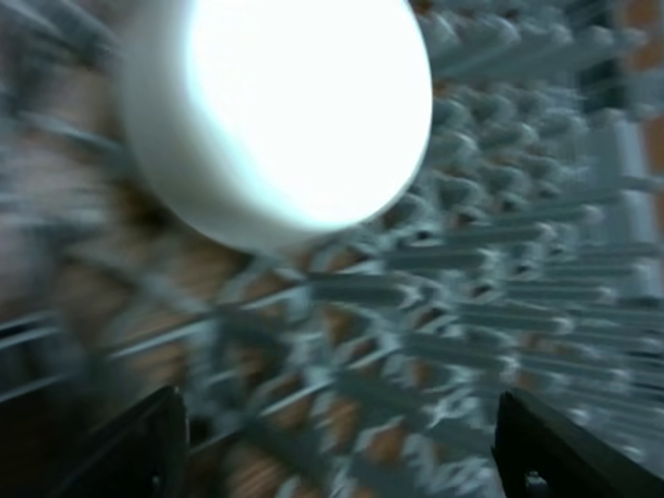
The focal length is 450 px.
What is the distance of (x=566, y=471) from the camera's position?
0.223ft

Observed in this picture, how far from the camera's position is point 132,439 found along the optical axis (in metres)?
0.07

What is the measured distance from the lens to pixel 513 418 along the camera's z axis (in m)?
0.09

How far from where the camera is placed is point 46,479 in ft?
0.19

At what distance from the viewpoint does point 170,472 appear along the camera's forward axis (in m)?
0.09

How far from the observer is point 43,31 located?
14.3cm
